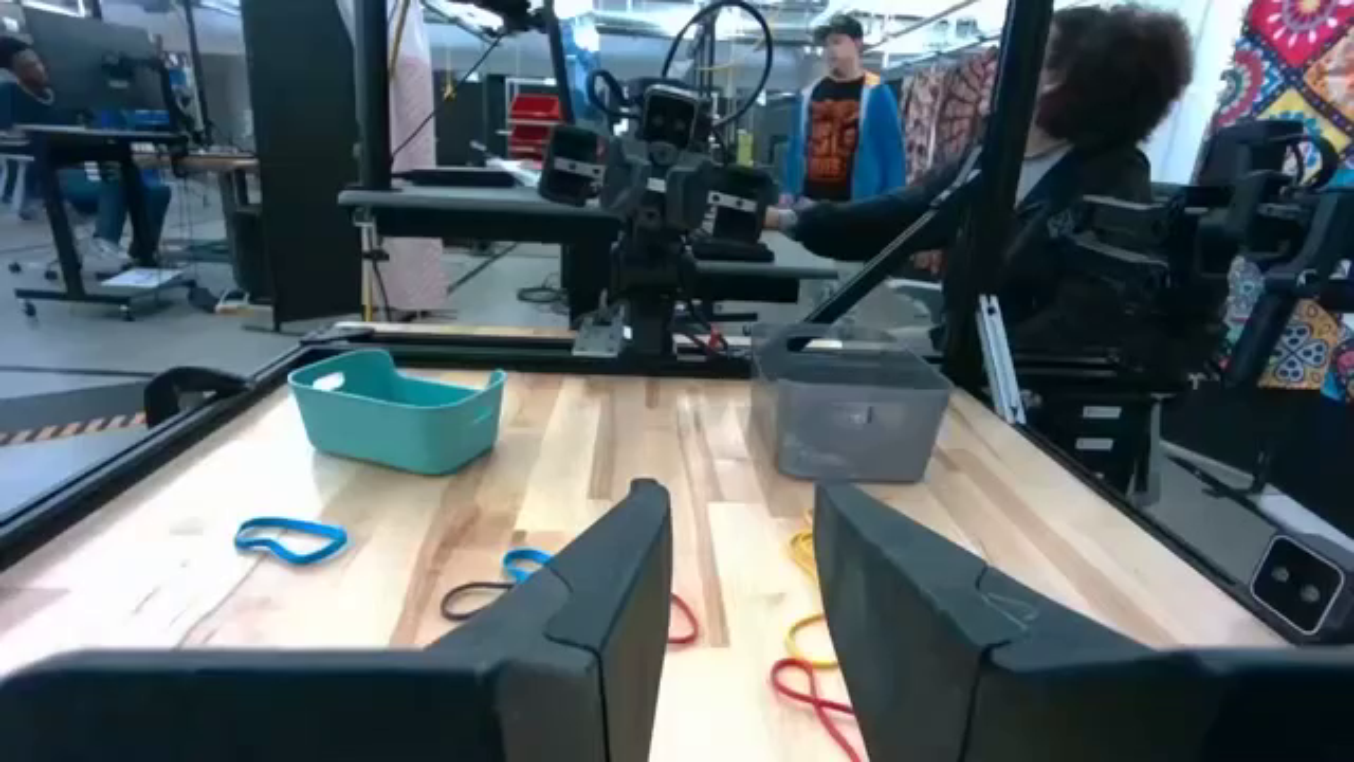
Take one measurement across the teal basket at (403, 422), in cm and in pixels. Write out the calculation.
Physical span ≈ 15.2 cm
Edge pixels: (292, 392), (496, 428)
Span in pixels = sqrt((496 - 292)^2 + (428 - 392)^2) = 207 px
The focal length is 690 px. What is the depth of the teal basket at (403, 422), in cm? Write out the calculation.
Depth = focal length * physical span / span in pixels = 690 * 15.2 / 207 = 50.7 cm
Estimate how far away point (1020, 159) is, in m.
0.693
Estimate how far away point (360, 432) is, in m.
0.509
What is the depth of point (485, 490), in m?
0.499
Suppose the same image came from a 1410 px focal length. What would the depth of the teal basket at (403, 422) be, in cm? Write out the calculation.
Depth = focal length * physical span / span in pixels = 1410 * 15.2 / 207 = 103.5 cm
